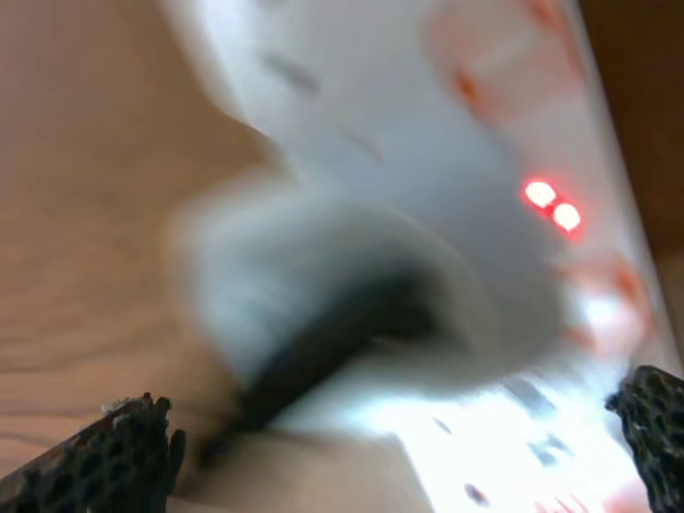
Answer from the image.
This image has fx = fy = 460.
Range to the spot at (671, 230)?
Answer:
Roughly 0.100 meters.
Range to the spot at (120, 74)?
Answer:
Roughly 0.148 meters.
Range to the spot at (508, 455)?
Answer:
Roughly 0.112 meters.
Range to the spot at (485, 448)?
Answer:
Roughly 0.115 meters.
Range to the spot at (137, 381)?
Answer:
Roughly 0.199 meters.
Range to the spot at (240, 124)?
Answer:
Roughly 0.136 meters.
